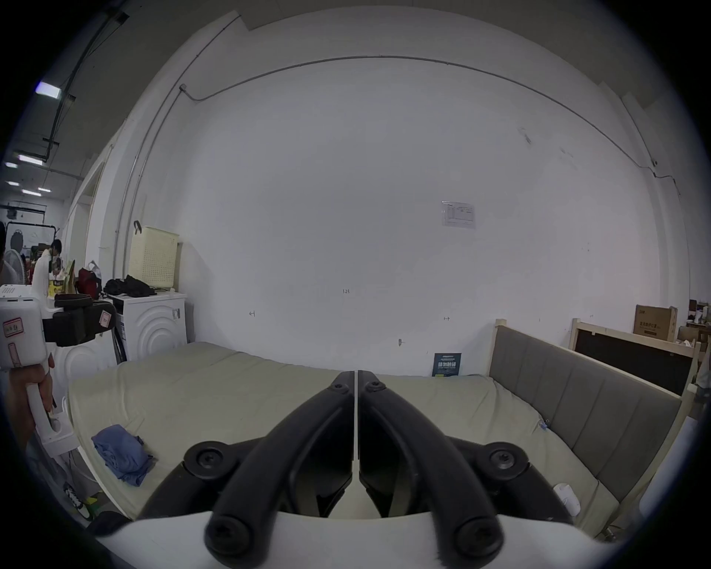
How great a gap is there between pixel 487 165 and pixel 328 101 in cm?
129.7

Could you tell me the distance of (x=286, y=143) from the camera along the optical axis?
1286 millimetres

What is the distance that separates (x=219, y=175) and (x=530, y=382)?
243.0 centimetres

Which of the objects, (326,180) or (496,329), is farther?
(326,180)

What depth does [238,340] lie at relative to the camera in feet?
4.394

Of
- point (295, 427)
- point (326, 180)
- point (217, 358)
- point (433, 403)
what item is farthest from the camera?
point (326, 180)

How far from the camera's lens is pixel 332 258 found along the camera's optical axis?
1.245m

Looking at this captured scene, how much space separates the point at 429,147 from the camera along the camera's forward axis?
3.798 feet

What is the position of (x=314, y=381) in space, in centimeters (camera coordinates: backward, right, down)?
(-98.3, -21.1, 49.3)

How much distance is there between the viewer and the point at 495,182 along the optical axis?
3.622ft

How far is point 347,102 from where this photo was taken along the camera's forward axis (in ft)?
4.018

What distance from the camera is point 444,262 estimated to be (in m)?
1.162

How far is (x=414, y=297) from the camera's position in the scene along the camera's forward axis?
1.187 m

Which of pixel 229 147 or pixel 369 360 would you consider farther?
pixel 229 147

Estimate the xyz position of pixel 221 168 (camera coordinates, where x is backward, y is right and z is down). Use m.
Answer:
(-1.365, -1.133, -0.980)

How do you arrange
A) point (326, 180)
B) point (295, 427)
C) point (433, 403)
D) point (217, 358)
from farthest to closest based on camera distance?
point (326, 180) → point (217, 358) → point (433, 403) → point (295, 427)

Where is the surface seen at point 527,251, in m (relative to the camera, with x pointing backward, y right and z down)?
(-1.083, 1.142, -0.219)

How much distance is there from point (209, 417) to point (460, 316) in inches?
52.58

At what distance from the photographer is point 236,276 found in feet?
4.385

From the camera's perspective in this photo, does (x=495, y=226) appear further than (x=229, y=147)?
No

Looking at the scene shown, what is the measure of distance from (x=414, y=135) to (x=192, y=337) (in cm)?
233.5

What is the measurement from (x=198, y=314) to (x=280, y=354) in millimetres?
823

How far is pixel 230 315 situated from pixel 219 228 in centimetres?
66.4
